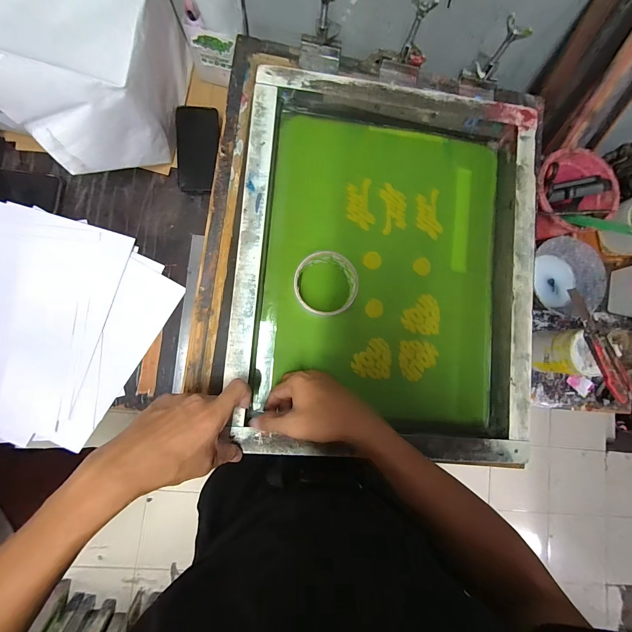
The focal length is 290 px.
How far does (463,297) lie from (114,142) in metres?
0.588

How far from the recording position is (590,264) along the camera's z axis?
1.866ft

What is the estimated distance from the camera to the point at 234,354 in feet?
1.193

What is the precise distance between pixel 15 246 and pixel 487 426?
82.1 cm

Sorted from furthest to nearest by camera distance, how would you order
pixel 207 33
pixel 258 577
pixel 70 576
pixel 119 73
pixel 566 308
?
pixel 70 576 > pixel 566 308 > pixel 207 33 > pixel 119 73 > pixel 258 577

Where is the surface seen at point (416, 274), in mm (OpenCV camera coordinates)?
(151, -62, 430)

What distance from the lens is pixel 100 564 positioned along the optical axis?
1176 mm

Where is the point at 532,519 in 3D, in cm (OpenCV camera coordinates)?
(108.8, 101.8, 139.5)

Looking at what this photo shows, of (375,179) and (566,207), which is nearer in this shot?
(375,179)

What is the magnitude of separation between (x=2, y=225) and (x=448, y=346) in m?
0.769

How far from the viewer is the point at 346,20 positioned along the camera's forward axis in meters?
0.503

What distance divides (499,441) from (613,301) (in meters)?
0.498

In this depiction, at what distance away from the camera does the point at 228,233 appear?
0.421 meters

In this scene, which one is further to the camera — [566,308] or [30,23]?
[566,308]

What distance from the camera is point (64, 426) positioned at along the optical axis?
50.4 cm

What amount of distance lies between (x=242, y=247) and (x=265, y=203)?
66 mm

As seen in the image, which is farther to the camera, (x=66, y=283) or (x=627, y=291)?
(x=627, y=291)

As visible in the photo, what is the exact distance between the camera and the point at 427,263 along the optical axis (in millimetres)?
433

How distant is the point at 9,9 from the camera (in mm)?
434

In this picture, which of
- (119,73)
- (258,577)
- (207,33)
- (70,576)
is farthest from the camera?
(70,576)

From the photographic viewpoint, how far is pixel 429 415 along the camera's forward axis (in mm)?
429

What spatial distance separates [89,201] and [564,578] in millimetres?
2247

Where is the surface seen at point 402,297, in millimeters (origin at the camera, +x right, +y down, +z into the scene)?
(130, -26, 428)
